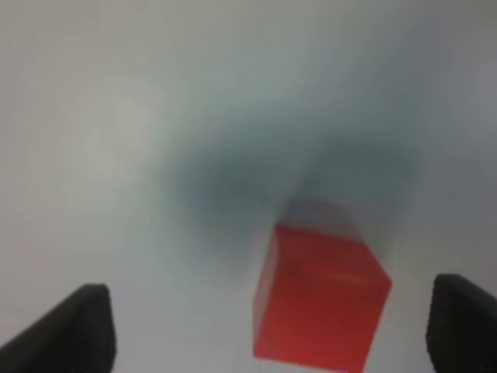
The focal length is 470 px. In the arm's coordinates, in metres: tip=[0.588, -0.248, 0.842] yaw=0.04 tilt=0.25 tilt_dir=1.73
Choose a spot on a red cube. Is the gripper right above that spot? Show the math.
Red cube: pixel (323, 307)
Spot straight below the gripper: (255, 232)
Offset right in the picture: about 0.022 m
Offset up in the picture: about -0.016 m
Picture right, in the arm's axes = (cos(yaw), sin(yaw)) = (cos(0.04), sin(0.04)) = (0.999, 0.040)
Picture up, in the arm's axes = (-sin(yaw), cos(yaw)) = (-0.040, 0.999)
Move = offset right * picture right + offset up * picture up = 0.022 * (0.999, 0.040) + (-0.016) * (-0.040, 0.999) = (0.023, -0.015) m
Goal = tip + move = (0.588, -0.248) + (0.023, -0.015) = (0.611, -0.263) m
Length of the move = sqrt(0.023^2 + (-0.015)^2) = 0.027 m
Lined up (within 0.02 m)? 0.027 >= 0.02, so no
